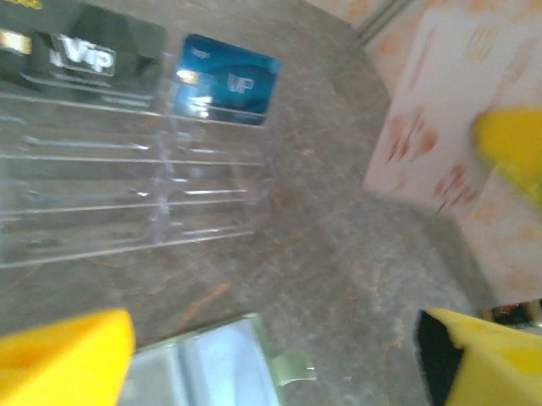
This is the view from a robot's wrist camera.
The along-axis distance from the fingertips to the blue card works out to 7.7 in.
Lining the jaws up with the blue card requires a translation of 1.4 in to the left and 1.8 in up.
